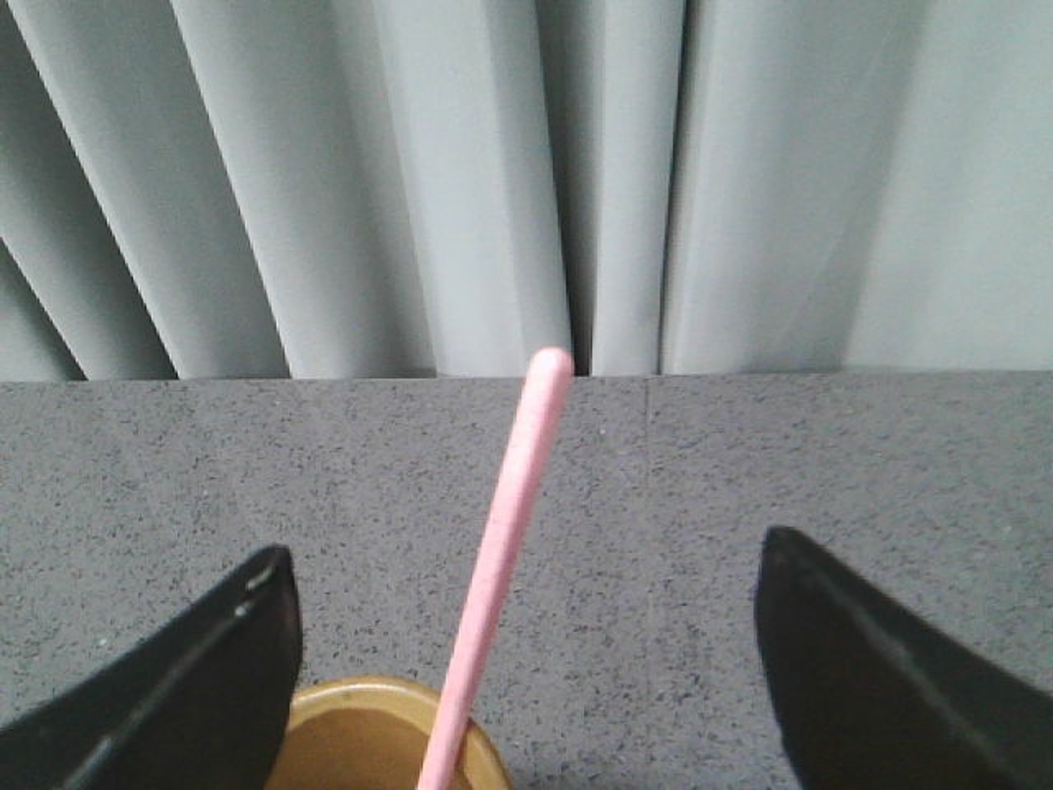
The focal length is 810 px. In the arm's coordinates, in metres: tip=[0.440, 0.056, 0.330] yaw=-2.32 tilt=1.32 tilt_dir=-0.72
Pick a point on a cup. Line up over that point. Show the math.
Cup: at (356, 733)
Going straight down, the gripper lands: below the image
Error right in the image ~ -0.060 m
Error up in the image ~ 0.040 m
Image right, in the arm's axes = (cos(yaw), sin(yaw)) = (cos(-2.32), sin(-2.32)) = (-0.681, -0.732)
Image up, in the arm's axes = (-sin(yaw), cos(yaw)) = (0.732, -0.681)
Move = error right * image right + error up * image up = -0.060 * (-0.681, -0.732) + 0.040 * (0.732, -0.681) = (0.070, 0.017) m
Goal = tip + move = (0.440, 0.056) + (0.070, 0.017) = (0.510, 0.073) m
Distance to move = sqrt(0.070**2 + 0.017**2) = 0.072 m
Lined up before the move (within 0.02 m)? 0.072 >= 0.02, so no
